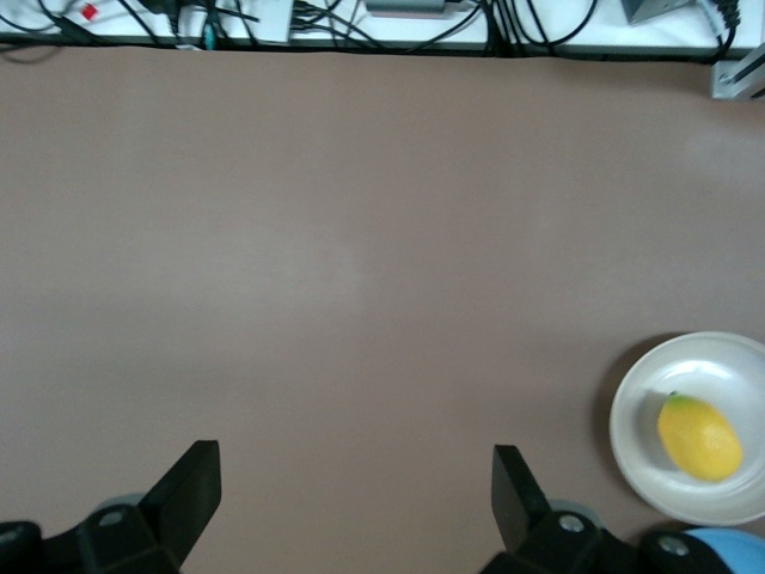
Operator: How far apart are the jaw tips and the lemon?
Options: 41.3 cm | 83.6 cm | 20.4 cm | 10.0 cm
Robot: 41.3 cm
